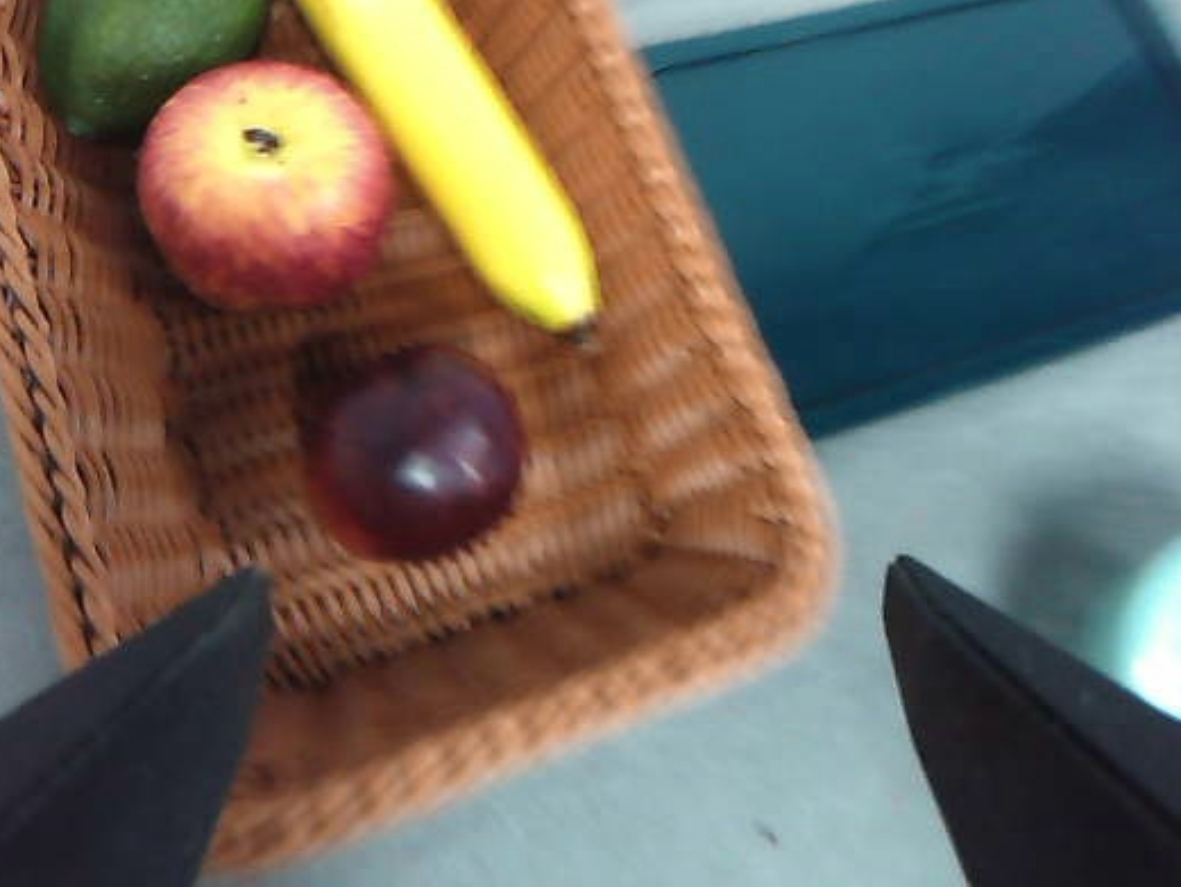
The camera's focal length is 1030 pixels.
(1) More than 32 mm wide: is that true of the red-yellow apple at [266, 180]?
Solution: yes
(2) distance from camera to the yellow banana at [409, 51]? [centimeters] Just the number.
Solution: 31.3
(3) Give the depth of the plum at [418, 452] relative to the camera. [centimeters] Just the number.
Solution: 26.1
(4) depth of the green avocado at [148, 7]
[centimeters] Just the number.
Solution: 29.3
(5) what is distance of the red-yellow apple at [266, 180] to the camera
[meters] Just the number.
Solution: 0.270
